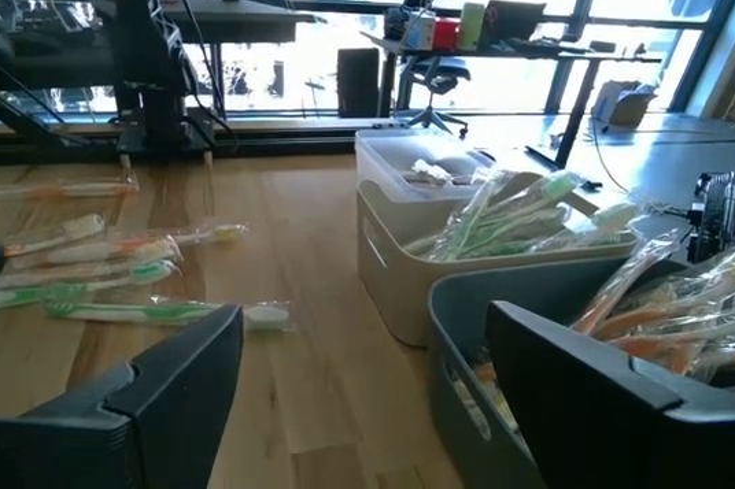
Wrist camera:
Right or left: which way to slide the gripper toward the beige bin at pixel (399, 276)?
1. right
2. left
Answer: 1. right
Please say distance from gripper finger tip until the grey bin at pixel (551, 289).
1. 19.2 inches
2. 9.2 inches
3. 4.4 inches
Answer: 2. 9.2 inches
Depth reading at the beige bin at pixel (399, 276)?
1. 11.8 inches
2. 6.7 inches
Answer: 1. 11.8 inches
